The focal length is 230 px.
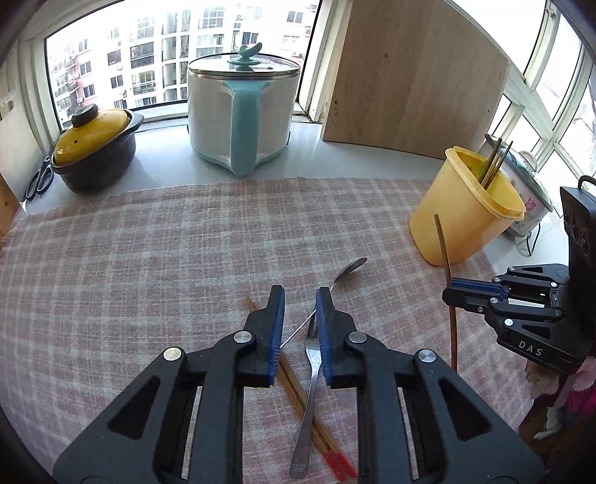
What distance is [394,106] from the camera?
396 millimetres

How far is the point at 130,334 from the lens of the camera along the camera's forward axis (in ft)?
0.54

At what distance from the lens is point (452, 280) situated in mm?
167

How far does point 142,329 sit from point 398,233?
1.137ft

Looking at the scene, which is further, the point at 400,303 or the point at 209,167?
the point at 209,167

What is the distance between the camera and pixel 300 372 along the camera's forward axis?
0.19 m

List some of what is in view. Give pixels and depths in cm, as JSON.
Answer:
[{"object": "fork", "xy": [313, 355], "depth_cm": 19.6}, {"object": "checked cloth", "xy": [148, 260], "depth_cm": 21.6}]

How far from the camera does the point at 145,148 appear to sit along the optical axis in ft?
1.09

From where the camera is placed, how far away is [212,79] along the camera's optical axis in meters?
0.22

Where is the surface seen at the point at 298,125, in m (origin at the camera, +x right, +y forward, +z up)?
(-0.001, 0.456, 0.237)

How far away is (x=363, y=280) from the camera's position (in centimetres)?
25.8

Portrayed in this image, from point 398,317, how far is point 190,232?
0.861 feet

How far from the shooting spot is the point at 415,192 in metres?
0.39

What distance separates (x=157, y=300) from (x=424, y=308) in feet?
1.01

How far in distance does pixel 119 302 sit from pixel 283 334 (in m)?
0.18

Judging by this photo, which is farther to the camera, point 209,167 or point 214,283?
point 209,167

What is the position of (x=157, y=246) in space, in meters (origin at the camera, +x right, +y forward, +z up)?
(-0.164, 0.228, -0.013)

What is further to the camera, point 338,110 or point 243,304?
point 338,110
